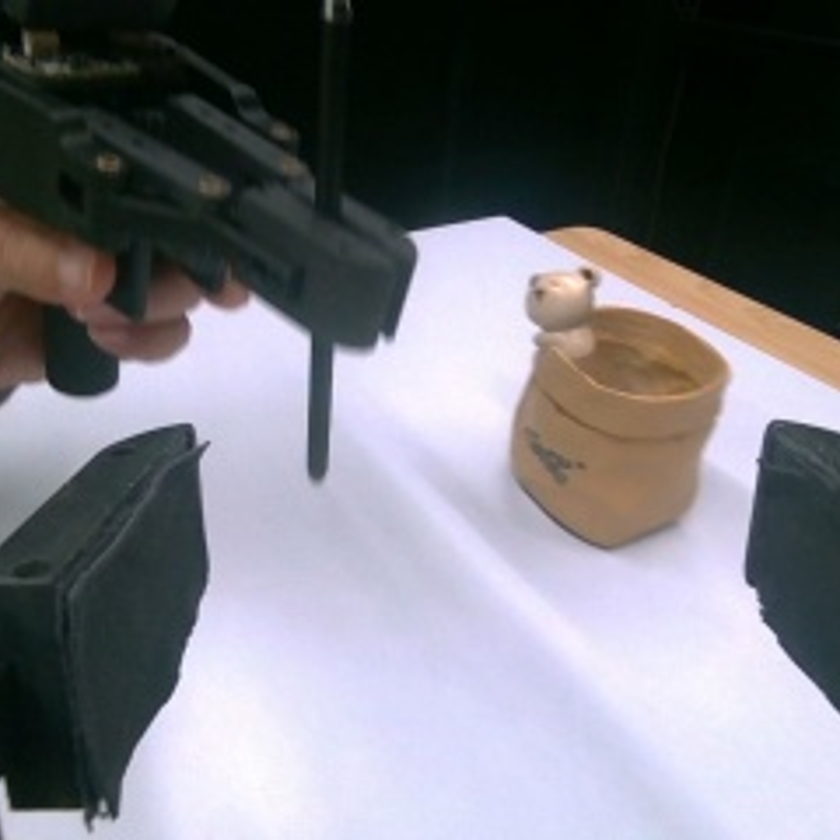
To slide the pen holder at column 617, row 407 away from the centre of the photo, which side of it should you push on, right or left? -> left
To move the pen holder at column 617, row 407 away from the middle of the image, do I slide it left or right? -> right
